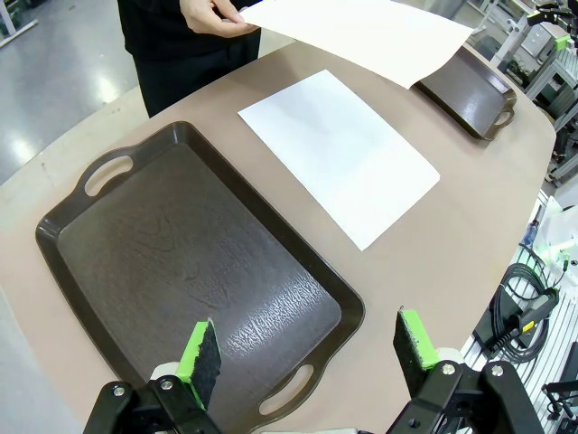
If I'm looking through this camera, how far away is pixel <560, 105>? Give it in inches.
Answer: 66.2 inches
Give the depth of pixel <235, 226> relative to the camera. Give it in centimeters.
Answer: 43.3 centimeters
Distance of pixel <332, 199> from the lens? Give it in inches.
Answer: 18.7 inches
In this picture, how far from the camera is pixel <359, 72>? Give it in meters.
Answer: 0.596 meters
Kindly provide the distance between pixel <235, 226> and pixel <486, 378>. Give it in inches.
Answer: 15.0 inches
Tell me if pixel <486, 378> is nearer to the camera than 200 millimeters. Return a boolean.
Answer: true
